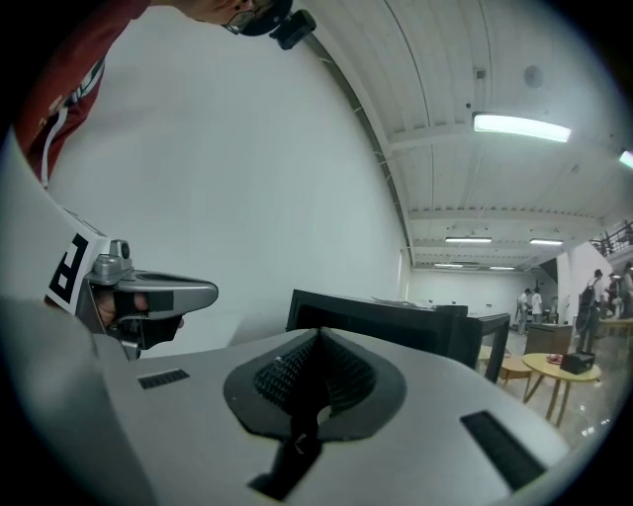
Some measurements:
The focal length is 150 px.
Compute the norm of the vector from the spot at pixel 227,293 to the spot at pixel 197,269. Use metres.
They're about 0.116 m apart.

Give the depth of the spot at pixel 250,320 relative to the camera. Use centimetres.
Around 45.7 cm.

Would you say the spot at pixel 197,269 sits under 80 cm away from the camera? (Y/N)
Y

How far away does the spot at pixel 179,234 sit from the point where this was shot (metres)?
I'd say 0.291 m.

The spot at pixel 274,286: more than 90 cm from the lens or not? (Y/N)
N

